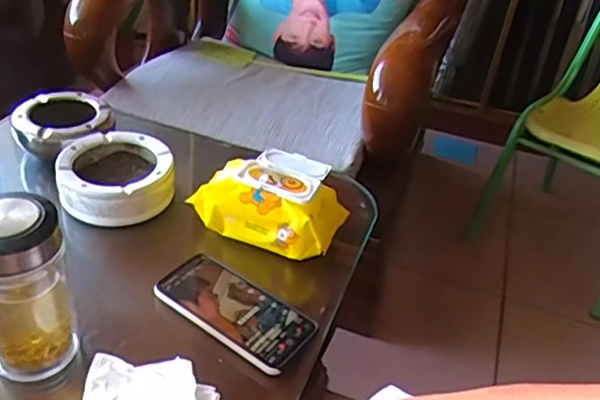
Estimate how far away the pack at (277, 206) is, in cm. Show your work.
Edge pixels: (198, 187), (327, 251)
Physical size parallel to the image plane: about 17.4 cm
Size in the image = sqrt((327 - 198)^2 + (251 - 187)^2) = 144 px
Focal length: about 590 px
Distance from the camera = focal length * physical size / size in the image = 590 * 17.4 / 144 = 71.3 cm
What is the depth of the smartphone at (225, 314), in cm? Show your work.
Edge pixels: (175, 269), (296, 353)
Physical size parallel to the image plane: about 15.2 cm
Size in the image = sqrt((296 - 175)^2 + (353 - 269)^2) = 147 px
Distance from the camera = focal length * physical size / size in the image = 590 * 15.2 / 147 = 61.0 cm
